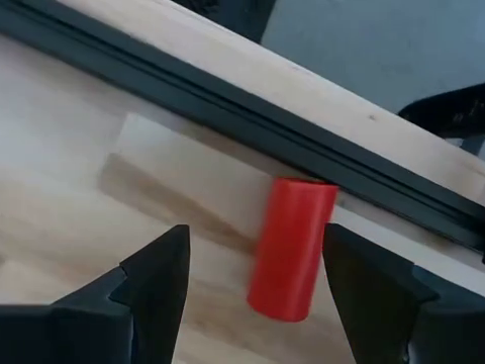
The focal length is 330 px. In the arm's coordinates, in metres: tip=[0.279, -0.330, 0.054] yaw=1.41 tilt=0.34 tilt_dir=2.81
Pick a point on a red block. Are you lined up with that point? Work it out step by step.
Red block: at (291, 249)
Spot straight below the gripper: (237, 218)
Offset right in the image: about 0.021 m
Offset up in the image: about -0.010 m
Image right, in the arm's axes = (cos(yaw), sin(yaw)) = (cos(1.41), sin(1.41)) = (0.160, 0.987)
Image up, in the arm's axes = (-sin(yaw), cos(yaw)) = (-0.987, 0.160)
Move = offset right * image right + offset up * image up = 0.021 * (0.160, 0.987) + (-0.010) * (-0.987, 0.160) = (0.013, 0.019) m
New position = tip + move = (0.279, -0.330) + (0.013, 0.019) = (0.292, -0.311) m
Length of the move = sqrt(0.013^2 + 0.019^2) = 0.023 m
Lined up (within 0.02 m)? 0.023 >= 0.02, so no
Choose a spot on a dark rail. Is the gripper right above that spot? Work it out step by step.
Dark rail: at (229, 106)
Spot straight below the gripper: (237, 218)
Offset right in the image: about -0.005 m
Offset up in the image: about 0.052 m
Image right, in the arm's axes = (cos(yaw), sin(yaw)) = (cos(1.41), sin(1.41)) = (0.160, 0.987)
Image up, in the arm's axes = (-sin(yaw), cos(yaw)) = (-0.987, 0.160)
Move = offset right * image right + offset up * image up = -0.005 * (0.160, 0.987) + 0.052 * (-0.987, 0.160) = (-0.052, 0.003) m
New position = tip + move = (0.279, -0.330) + (-0.052, 0.003) = (0.227, -0.327) m
Length of the move = sqrt((-0.052)^2 + 0.003^2) = 0.052 m
Lined up (within 0.02 m)? 0.052 >= 0.02, so no
